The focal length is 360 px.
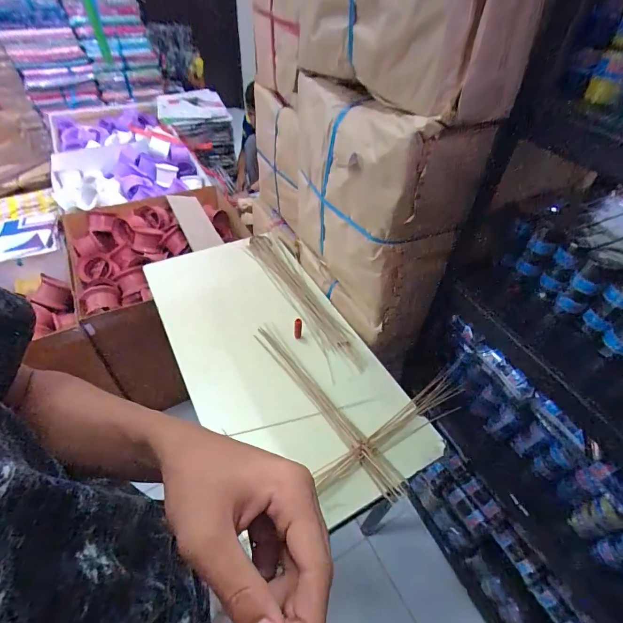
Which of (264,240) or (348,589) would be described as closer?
(264,240)

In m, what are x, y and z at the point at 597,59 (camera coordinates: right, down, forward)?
(0.378, -0.332, 0.472)

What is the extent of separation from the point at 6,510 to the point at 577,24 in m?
0.727

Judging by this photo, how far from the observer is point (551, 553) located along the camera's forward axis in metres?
0.814

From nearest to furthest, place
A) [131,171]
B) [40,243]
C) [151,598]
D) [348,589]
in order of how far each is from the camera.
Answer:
1. [151,598]
2. [348,589]
3. [40,243]
4. [131,171]

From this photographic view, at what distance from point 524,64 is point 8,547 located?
71.8 centimetres

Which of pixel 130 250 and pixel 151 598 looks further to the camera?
pixel 130 250

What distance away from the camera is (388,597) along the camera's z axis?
1171mm

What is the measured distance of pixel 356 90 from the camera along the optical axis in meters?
0.647

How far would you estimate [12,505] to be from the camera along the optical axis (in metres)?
0.194

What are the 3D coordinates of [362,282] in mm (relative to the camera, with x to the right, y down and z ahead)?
(110, -63, 768)

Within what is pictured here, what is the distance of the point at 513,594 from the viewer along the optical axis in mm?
972

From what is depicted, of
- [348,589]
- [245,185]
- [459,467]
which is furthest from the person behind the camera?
[245,185]

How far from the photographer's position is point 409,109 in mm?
541

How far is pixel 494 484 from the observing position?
89.7 cm

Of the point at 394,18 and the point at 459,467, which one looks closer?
the point at 394,18

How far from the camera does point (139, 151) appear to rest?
1.982 meters

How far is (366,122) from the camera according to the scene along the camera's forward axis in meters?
0.617

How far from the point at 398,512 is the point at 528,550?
47.8 cm

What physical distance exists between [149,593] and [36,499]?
0.138m

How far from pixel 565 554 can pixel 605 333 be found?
20.50 inches

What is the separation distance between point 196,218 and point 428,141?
1.134 metres

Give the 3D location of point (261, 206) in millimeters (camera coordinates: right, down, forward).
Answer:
(-183, -386, 1322)
